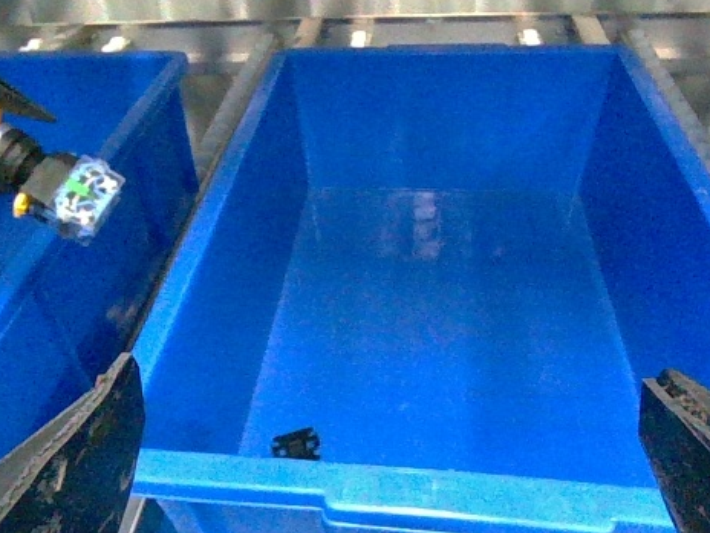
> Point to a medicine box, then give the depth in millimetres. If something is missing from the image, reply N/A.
N/A
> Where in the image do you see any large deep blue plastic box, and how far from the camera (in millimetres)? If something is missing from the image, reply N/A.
column 461, row 498, 262 mm
